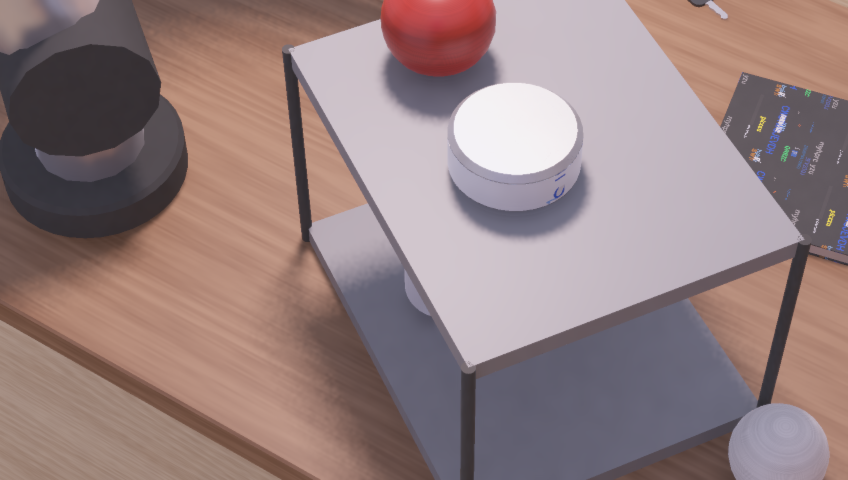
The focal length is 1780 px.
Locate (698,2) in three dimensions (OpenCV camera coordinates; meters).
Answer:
(0.234, -0.202, 1.511)

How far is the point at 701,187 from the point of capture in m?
1.120

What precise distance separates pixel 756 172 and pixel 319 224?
0.341m

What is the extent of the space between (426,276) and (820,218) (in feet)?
1.332

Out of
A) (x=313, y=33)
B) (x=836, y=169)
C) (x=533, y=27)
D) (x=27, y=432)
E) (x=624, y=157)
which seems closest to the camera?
(x=624, y=157)

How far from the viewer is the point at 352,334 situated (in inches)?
51.27

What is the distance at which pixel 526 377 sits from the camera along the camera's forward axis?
1.258 m

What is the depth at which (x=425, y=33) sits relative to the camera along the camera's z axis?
1.133 m

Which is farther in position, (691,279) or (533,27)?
(533,27)

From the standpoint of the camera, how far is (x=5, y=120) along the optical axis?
56.68 inches

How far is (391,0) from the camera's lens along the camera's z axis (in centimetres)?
114.7

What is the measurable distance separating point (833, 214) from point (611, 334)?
0.687 ft

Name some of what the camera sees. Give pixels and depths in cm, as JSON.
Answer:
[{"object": "can", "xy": [514, 147], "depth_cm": 109.6}]

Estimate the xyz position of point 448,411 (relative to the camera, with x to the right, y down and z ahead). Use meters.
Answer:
(0.017, 0.120, 1.241)

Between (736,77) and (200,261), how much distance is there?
0.466 metres

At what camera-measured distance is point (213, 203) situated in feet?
4.535

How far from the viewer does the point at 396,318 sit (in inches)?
50.86

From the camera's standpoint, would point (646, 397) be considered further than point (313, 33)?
No
